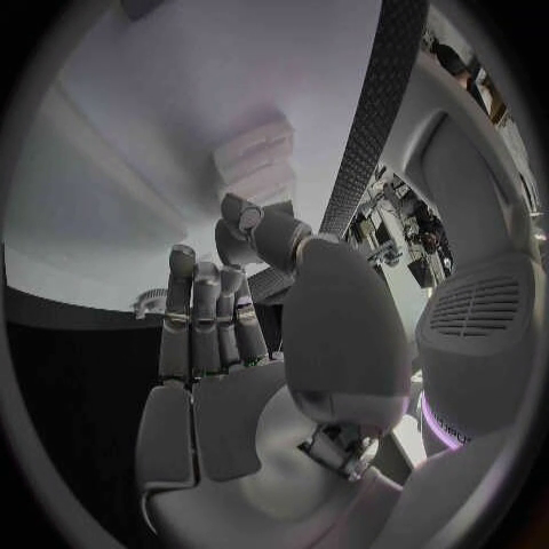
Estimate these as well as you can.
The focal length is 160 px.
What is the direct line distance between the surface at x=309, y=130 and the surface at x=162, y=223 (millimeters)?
135 millimeters
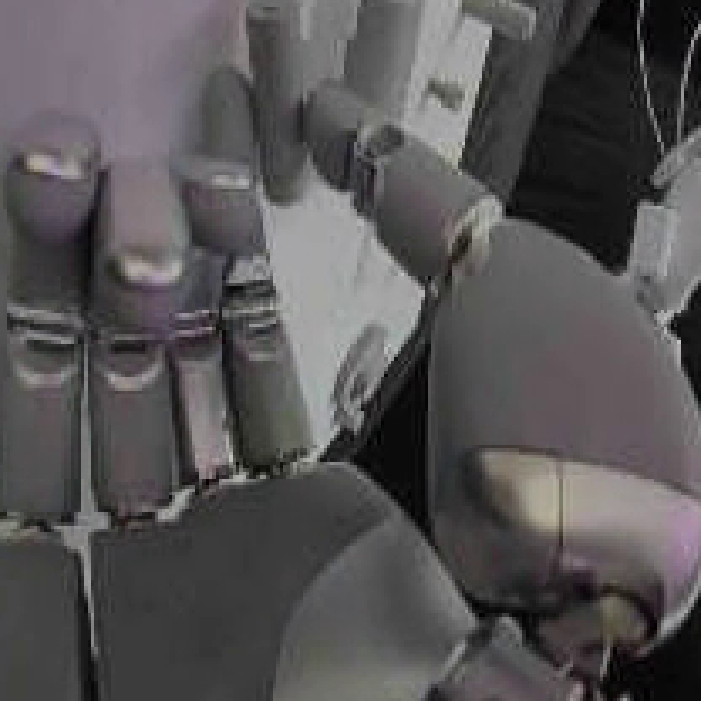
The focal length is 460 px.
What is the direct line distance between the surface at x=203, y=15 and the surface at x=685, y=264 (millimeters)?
383 millimeters
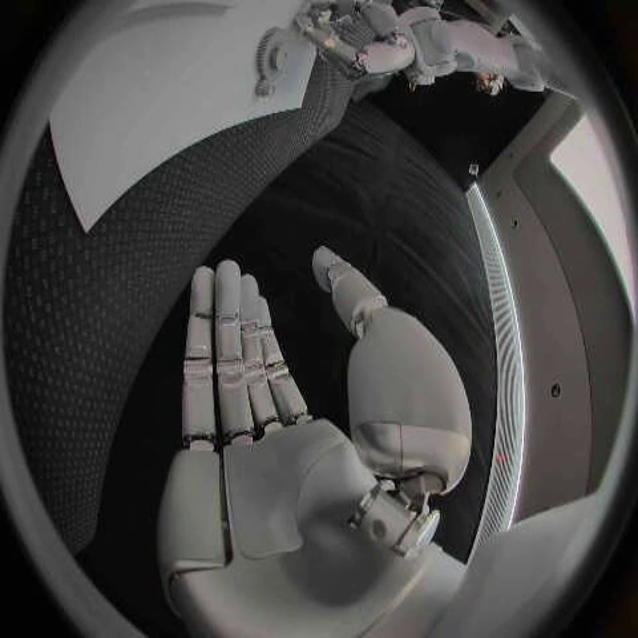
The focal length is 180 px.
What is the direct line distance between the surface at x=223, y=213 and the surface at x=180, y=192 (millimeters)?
109 millimeters
